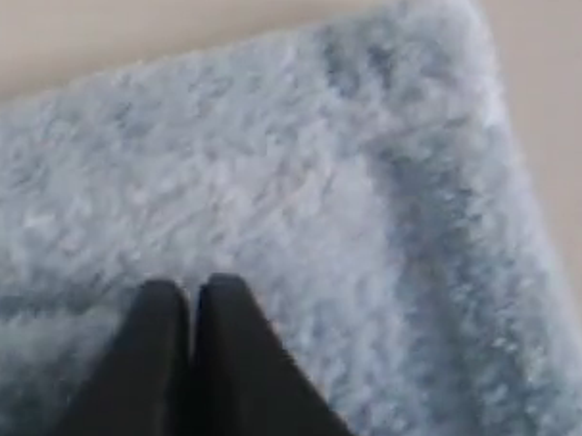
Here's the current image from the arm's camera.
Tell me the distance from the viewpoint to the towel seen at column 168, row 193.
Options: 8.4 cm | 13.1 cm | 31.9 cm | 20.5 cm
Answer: 13.1 cm
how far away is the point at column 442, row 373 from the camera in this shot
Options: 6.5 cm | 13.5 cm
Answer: 13.5 cm
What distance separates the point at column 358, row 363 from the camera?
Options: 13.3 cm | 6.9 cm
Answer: 13.3 cm
